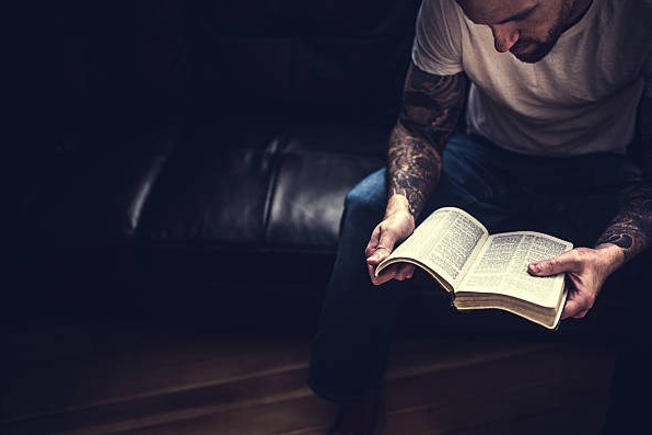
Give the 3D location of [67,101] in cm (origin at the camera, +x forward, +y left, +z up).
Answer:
(160, 82, 37)

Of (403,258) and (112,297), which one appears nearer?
(403,258)

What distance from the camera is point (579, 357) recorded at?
1323 millimetres

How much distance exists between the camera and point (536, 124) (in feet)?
3.51

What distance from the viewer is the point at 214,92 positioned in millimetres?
1580

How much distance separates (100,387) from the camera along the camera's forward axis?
4.39ft

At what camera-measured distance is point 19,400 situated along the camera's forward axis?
1311 mm

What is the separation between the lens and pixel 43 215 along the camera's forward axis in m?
1.27

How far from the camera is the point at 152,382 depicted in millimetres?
1337

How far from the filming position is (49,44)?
4.96 feet

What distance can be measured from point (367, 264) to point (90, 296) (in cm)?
83

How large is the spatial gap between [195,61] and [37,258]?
0.71 metres

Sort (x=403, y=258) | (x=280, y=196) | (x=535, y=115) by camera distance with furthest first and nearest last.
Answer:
(x=280, y=196), (x=535, y=115), (x=403, y=258)

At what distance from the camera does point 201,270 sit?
4.05ft

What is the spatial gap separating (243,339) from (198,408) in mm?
233

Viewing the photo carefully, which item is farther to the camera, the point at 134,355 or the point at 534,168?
the point at 134,355

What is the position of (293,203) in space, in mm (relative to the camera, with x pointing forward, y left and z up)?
(1219, 78, 34)

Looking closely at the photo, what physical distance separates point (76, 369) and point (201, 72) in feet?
3.04

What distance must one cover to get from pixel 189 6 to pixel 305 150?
1.80 feet

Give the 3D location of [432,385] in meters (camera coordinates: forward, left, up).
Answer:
(1.28, -0.27, -0.43)

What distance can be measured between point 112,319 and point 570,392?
4.20 ft

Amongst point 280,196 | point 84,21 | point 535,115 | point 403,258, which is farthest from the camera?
point 84,21

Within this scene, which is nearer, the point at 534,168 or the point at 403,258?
the point at 403,258
